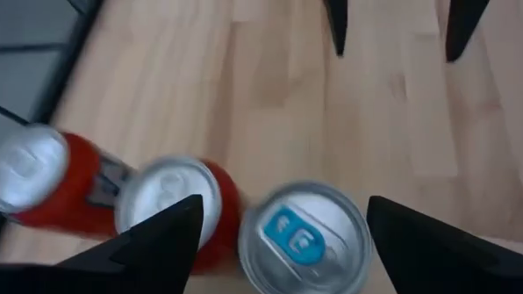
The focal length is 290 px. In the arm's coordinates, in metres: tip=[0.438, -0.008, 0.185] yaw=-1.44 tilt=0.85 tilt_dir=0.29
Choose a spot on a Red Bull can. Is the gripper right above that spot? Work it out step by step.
Red Bull can: at (304, 241)
Going straight down, the gripper lands at: (291, 216)
Gap right in the image ≈ 0.005 m
Gap up in the image ≈ -0.010 m
Image right, in the arm's axes = (cos(yaw), sin(yaw)) = (cos(-1.44), sin(-1.44)) = (0.130, -0.991)
Image up, in the arm's axes = (-sin(yaw), cos(yaw)) = (0.991, 0.130)
Move = gap right × image right + gap up × image up = 0.005 × (0.130, -0.991) + (-0.010) × (0.991, 0.130) = (-0.009, -0.006) m
Goal = tip + move = (0.438, -0.008) + (-0.009, -0.006) = (0.429, -0.014) m
Length of the move = √((-0.009)² + (-0.006)²) = 0.011 m
Lined up (within 0.02 m)? 0.011 < 0.02, so yes
